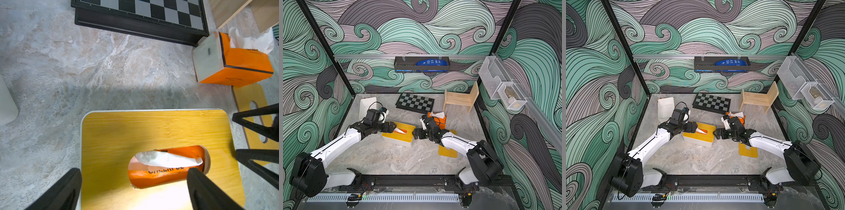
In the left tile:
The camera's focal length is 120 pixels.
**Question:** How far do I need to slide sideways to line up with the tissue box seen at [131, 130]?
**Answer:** Left by 0.3 centimetres.

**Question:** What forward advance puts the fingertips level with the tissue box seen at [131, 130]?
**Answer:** Around 5.9 centimetres.

